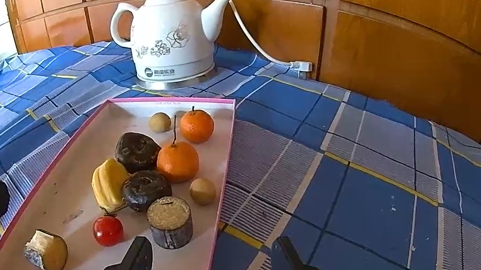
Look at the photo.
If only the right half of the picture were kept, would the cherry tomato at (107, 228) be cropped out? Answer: yes
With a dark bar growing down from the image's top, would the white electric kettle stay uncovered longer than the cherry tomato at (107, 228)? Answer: no
